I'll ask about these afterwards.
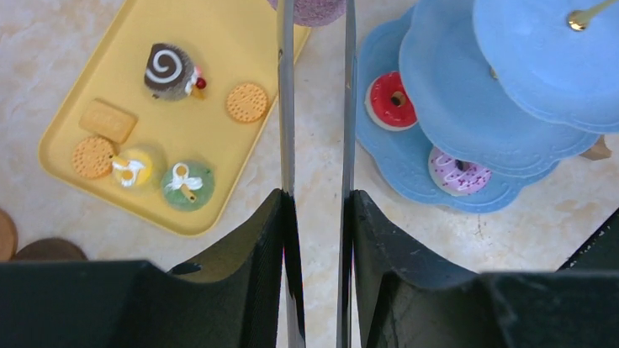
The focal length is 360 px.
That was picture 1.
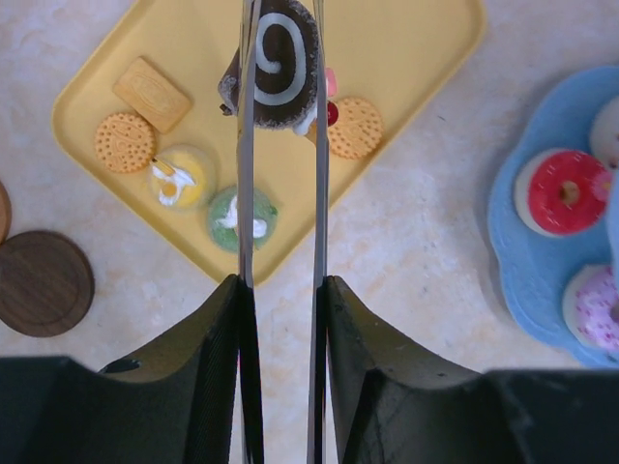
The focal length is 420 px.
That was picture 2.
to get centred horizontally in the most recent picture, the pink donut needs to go left.
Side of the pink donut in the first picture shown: right.
